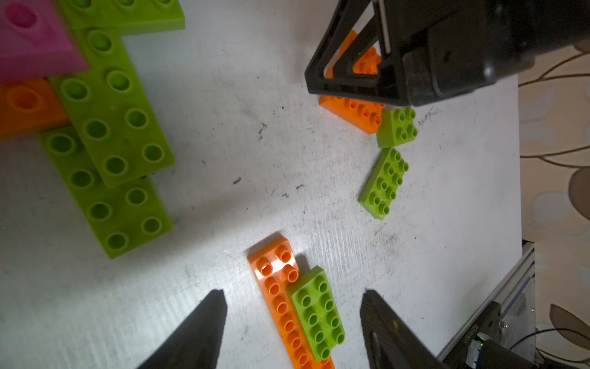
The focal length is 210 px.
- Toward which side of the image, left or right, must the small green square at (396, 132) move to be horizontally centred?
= left
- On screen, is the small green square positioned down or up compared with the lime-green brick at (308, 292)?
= up
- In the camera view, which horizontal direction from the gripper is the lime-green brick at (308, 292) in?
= right
